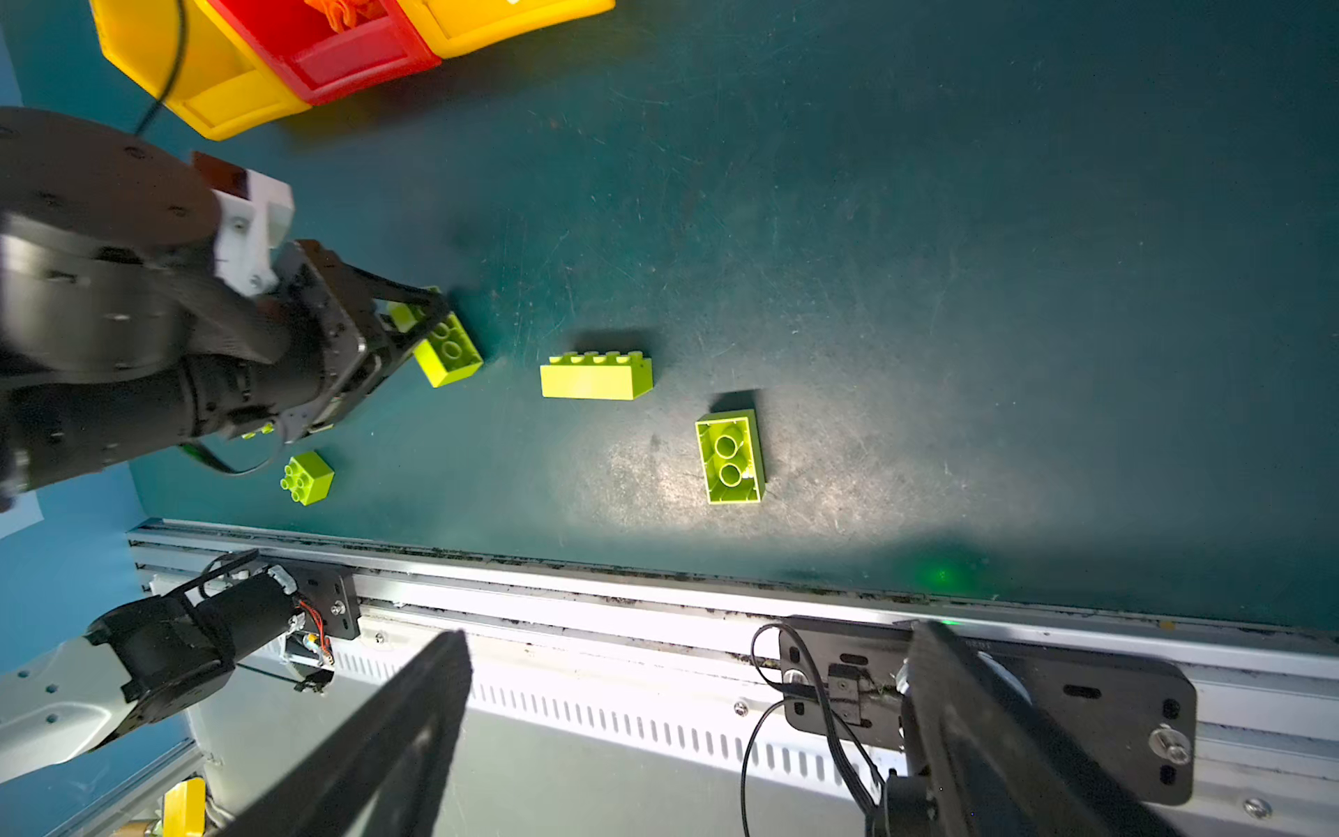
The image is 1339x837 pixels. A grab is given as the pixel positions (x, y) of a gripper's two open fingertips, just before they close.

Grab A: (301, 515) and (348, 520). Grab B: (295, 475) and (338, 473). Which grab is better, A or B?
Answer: B

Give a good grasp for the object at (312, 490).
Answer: [[316, 508], [321, 445]]

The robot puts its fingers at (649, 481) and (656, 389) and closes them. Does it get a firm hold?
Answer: No

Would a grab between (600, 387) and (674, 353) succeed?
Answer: No

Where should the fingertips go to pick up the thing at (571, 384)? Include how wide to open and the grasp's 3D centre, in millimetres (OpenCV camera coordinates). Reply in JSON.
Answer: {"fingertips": [[602, 334], [608, 407]], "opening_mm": 45, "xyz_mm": [-44, -9, 306]}

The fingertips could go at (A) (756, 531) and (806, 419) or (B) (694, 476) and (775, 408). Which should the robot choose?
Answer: B

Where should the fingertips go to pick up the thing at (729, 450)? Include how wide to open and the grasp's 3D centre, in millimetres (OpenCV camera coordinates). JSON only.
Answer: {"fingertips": [[693, 453], [779, 446]], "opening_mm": 54, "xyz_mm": [38, 36, 286]}

